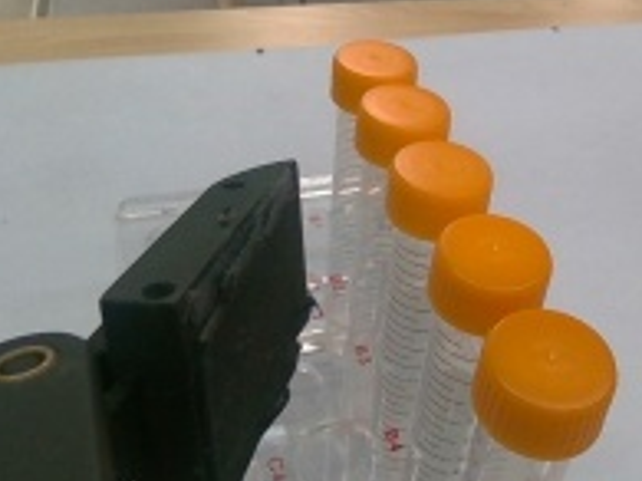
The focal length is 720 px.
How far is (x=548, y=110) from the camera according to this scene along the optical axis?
385mm

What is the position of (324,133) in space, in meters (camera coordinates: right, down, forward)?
(0.003, -0.054, 0.363)

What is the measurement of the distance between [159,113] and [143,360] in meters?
0.315

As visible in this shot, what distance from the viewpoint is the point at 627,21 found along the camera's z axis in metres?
0.528

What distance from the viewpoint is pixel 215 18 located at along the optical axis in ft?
1.656

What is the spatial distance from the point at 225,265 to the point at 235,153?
27.5 cm

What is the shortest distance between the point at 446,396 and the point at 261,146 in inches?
9.32

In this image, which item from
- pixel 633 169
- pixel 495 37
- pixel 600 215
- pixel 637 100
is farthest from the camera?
pixel 495 37

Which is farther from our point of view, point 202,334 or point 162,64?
point 162,64

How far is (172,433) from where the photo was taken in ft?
0.249

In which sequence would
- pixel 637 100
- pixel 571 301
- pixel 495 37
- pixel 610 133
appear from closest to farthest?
pixel 571 301
pixel 610 133
pixel 637 100
pixel 495 37

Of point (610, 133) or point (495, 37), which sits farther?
point (495, 37)

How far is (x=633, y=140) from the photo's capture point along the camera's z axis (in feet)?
1.197

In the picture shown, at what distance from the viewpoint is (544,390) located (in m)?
0.099

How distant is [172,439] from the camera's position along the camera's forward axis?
0.076 m

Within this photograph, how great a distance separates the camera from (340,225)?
19.4 cm

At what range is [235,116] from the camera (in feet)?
1.227

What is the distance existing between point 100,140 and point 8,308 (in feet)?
0.348

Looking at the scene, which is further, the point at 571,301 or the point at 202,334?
the point at 571,301

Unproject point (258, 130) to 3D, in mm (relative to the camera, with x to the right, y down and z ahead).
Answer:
(-29, -55, 364)

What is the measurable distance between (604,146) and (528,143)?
0.042 metres

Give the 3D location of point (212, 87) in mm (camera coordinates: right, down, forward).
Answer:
(-56, -82, 396)
